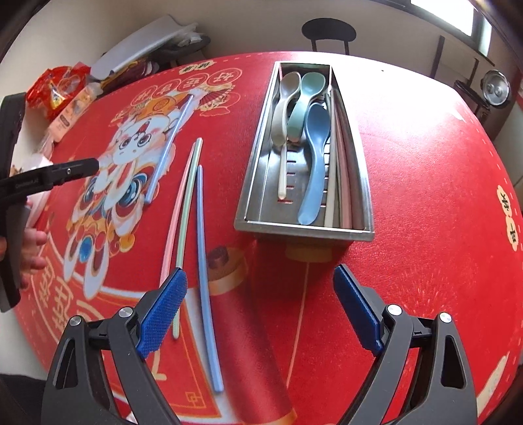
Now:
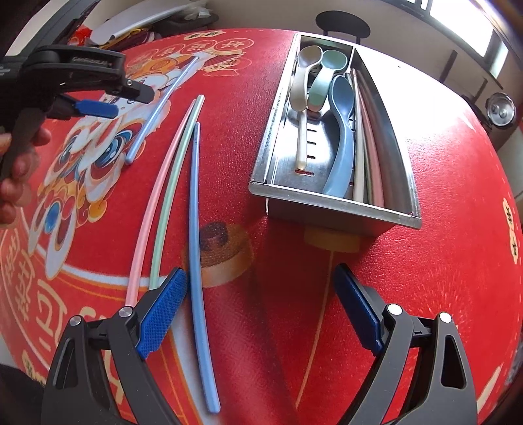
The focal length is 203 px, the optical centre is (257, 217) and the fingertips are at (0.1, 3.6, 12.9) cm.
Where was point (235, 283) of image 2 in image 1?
[235, 290]
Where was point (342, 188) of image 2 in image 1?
[312, 212]
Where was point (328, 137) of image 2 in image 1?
[307, 163]
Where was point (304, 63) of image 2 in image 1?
[284, 93]
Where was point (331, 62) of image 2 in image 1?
[310, 85]
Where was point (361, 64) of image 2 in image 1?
[336, 84]
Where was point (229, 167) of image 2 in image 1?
[227, 202]
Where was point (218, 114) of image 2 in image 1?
[215, 155]
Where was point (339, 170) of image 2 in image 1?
[308, 198]
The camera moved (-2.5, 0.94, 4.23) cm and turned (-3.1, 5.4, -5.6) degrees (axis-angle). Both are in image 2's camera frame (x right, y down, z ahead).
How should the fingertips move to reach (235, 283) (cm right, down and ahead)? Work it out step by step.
In image 1: (235, 290)
Lens distortion: small
With the camera's turn undone = (235, 290) rotated by (3.1, -5.4, 5.6) degrees = (209, 276)
Shift in x = 209 − 235 = -26 px
Pixels from centre = 209 − 257 = -48 px
Depth = (focal length × move right − pixels from centre × move ahead) ÷ shift = (203 × (-2.5) − (-48) × 4.23) ÷ (-26) = (-507.5 − (-203.04)) ÷ (-26) = -304.46 ÷ (-26) = 11.7 cm
Right of the camera = (x − centre x) × depth ÷ focal length = (235 − 257) × 11.7 ÷ 203 = -1.3 cm
Down from the camera = (y − centre y) × depth ÷ focal length = (283 − 217) × 11.7 ÷ 203 = 3.8 cm
From the fingertips = (right, down, depth) − fingertips = (-1.3, 3.8, 11.7) − (0.1, 3.6, 12.9) = (-1.4, 0.2, -1.2) cm
Would closing now pinch that exact spot? yes
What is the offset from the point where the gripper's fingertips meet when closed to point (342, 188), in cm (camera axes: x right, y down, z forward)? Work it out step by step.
In image 1: (312, 212)
Lens distortion: too large to triangulate
Depth by eye ≈ 12.6 cm
Right of the camera ≈ 5.6 cm
Down from the camera ≈ -1.9 cm
From the fingertips = (right, down, depth) − fingertips = (5.6, -1.9, 12.6) − (0.1, 3.6, 12.9) = (5.5, -5.5, -0.3) cm
Would closing now pinch that exact spot? no
